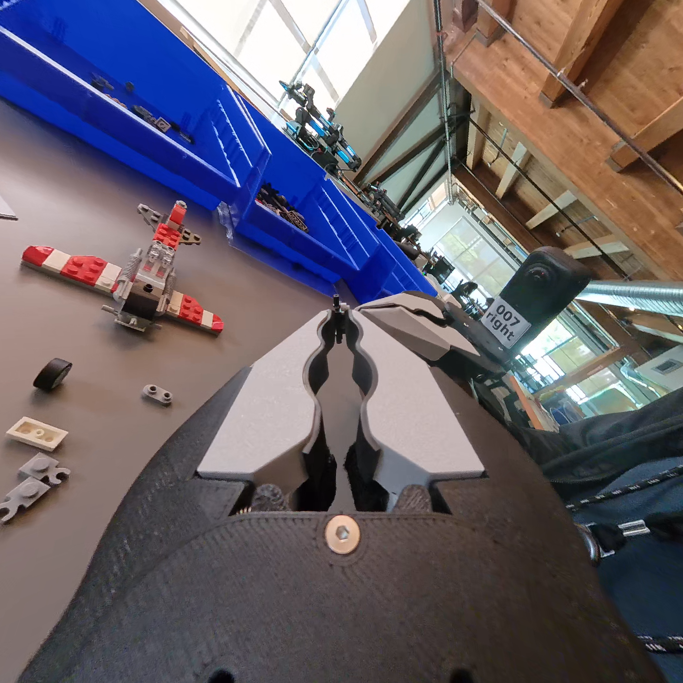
**does pixel <398, 356> exceed 20 centimetres in distance from the camera
(A) No
(B) Yes**
A

**does the grey table at <74, 192> exceed 10 centimetres in distance from the camera
(A) No
(B) Yes**
B

**does pixel <228, 455> exceed 5.1 centimetres in distance from the camera
(A) Yes
(B) No**
A

